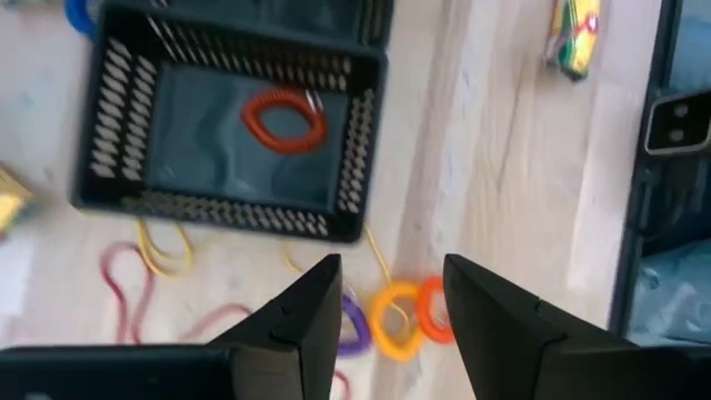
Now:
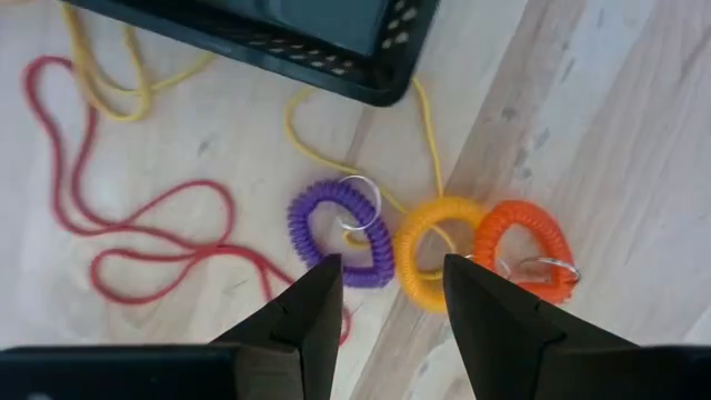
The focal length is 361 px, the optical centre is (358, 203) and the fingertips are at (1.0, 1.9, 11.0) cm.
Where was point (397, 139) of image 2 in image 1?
[357, 259]
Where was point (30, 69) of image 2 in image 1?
[104, 254]
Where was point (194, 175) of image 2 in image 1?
[227, 304]
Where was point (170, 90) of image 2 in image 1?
[206, 252]
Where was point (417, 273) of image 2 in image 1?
[387, 337]
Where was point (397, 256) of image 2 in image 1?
[372, 328]
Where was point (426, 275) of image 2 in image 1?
[392, 337]
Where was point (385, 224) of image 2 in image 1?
[361, 311]
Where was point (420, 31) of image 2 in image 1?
[363, 193]
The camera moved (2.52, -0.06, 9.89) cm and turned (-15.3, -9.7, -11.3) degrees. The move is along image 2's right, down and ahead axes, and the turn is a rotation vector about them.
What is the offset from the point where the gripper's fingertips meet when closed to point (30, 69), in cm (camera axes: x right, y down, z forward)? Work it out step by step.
Match in image 1: (104, 254)
Lens distortion: small
Without the rotation = (104, 254) rotated by (15.3, 9.7, 11.3) degrees = (188, 116)
Shift in x = 188 - 30 = 158 px
Pixels from centre = 188 - 358 = -170 px
Depth = (focal length * move right - pixels from centre * move ahead) / shift = (361 * 2.52 - (-170) * 9.89) / 158 = (909.72 - (-1681.3)) / 158 = 2591.02 / 158 = 16.4 cm
Right of the camera ~ -15.1 cm
Down from the camera ~ -6.2 cm
Offset = (right, down, depth) - fingertips = (-15.1, -6.2, 16.4) - (1.0, 1.9, 11.0) = (-16.1, -8.1, 5.4) cm
Would the fingertips close on that exact spot? no
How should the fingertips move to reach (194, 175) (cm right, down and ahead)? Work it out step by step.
Match in image 1: (227, 304)
Lens distortion: small
Without the rotation = (227, 304) rotated by (15.3, 9.7, 11.3) degrees = (289, 184)
Shift in x = 289 - 194 = 95 px
Pixels from centre = 289 - 358 = -69 px
Depth = (focal length * move right - pixels from centre * move ahead) / shift = (361 * 2.52 - (-69) * 9.89) / 95 = (909.72 - (-682.41)) / 95 = 1592.13 / 95 = 16.8 cm
Right of the camera = (x - centre x) * depth / focal length = (194 - 358) * 16.8 / 361 = -7.6 cm
Down from the camera = (y - centre y) * depth / focal length = (175 - 203) * 16.8 / 361 = -1.3 cm
Offset = (right, down, depth) - fingertips = (-7.6, -1.3, 16.8) - (1.0, 1.9, 11.0) = (-8.6, -3.2, 5.8) cm
Would the fingertips close on that exact spot? no
